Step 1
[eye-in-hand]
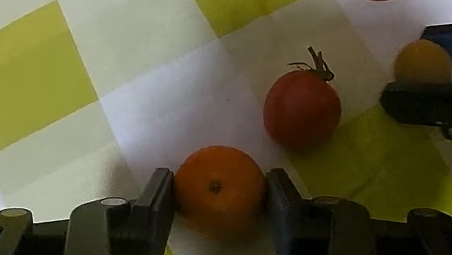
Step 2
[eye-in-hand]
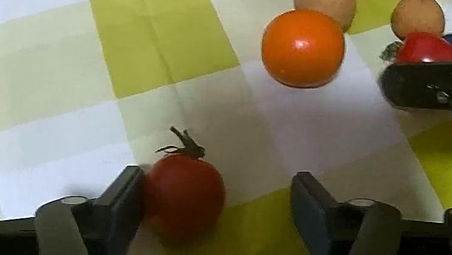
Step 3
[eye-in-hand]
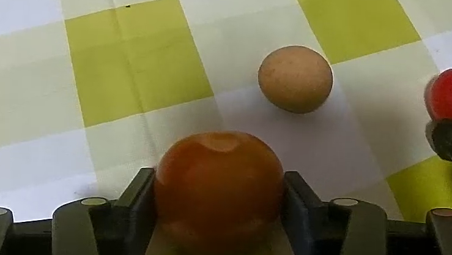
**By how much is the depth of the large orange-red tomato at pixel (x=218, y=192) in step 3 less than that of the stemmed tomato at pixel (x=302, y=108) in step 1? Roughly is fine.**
0.04 meters.

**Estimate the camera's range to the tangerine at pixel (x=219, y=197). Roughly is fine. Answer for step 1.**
0.14 meters.

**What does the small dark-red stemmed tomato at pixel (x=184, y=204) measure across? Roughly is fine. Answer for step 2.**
0.03 meters.

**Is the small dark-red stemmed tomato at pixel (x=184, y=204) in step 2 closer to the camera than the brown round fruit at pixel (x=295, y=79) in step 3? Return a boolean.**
True

